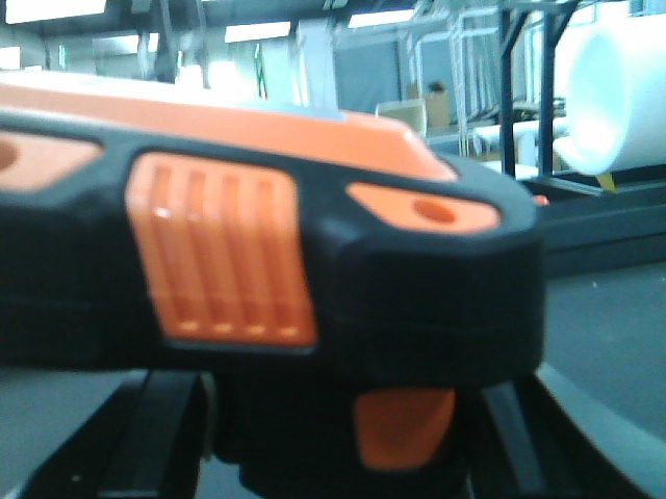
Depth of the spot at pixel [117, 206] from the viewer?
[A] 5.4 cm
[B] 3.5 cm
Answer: [A]
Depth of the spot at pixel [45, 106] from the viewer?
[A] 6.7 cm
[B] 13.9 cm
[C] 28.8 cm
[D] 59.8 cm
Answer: [A]
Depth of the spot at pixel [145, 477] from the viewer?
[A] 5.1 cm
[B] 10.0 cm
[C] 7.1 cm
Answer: [C]
